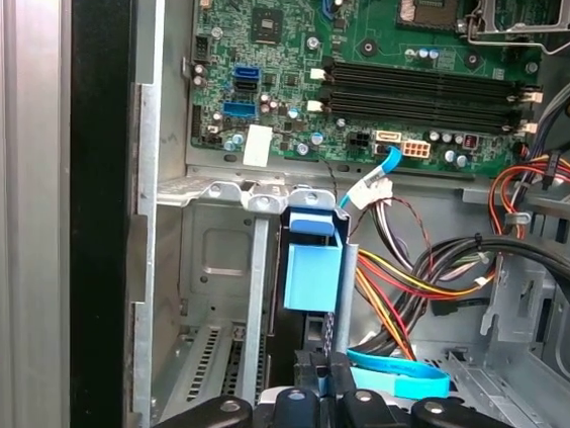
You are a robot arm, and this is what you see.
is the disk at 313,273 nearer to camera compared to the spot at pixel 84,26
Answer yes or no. No.
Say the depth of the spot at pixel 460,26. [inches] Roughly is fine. About 11 in.
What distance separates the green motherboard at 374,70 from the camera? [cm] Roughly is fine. About 28 cm.
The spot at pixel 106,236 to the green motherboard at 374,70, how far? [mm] About 215 mm.
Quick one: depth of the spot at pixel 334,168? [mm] About 299 mm.
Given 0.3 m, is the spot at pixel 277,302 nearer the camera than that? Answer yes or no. Yes.
